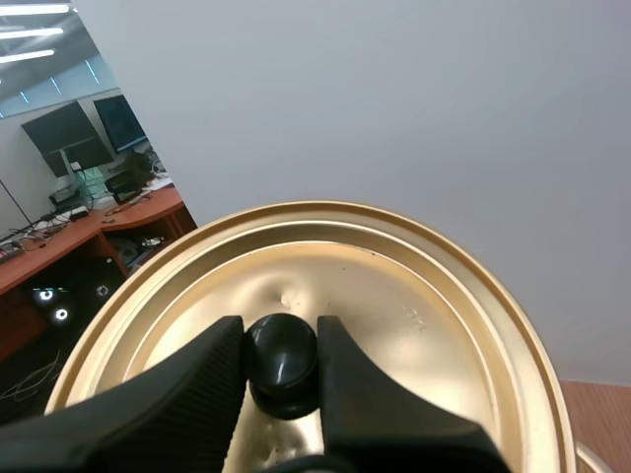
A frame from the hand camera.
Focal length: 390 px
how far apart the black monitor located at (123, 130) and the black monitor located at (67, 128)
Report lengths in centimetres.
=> 40.6 centimetres
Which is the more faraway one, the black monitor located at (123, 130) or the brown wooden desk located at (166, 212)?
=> the black monitor
